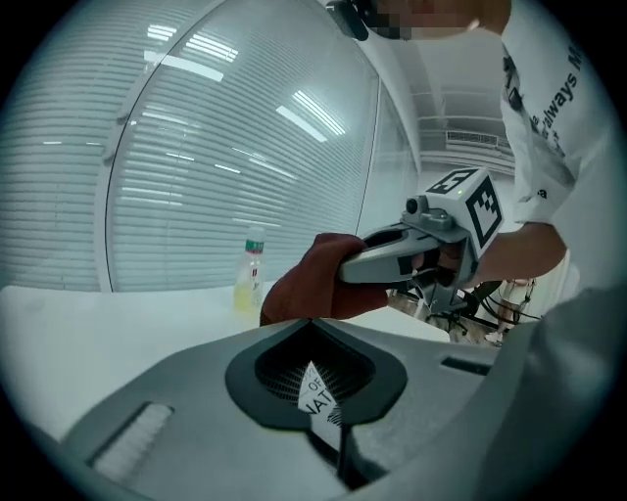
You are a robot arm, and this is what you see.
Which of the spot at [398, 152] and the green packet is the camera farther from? Green packet not visible
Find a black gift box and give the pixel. Not in this picture
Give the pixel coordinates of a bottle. [248, 276]
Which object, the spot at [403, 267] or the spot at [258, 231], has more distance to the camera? The spot at [258, 231]
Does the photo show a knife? No
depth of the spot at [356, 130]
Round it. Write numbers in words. Seventy-one centimetres
